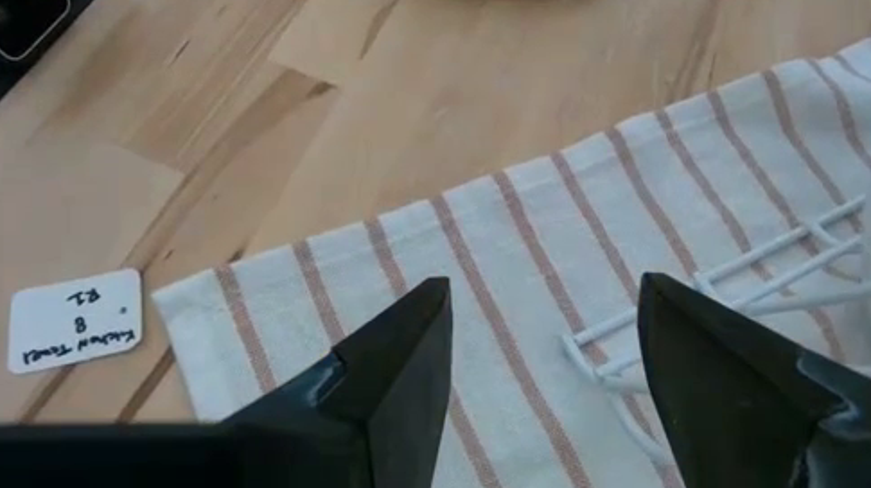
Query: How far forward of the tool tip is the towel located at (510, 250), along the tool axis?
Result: ~144 mm
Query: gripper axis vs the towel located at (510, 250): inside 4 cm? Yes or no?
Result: no
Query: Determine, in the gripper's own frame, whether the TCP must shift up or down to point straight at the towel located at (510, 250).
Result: down
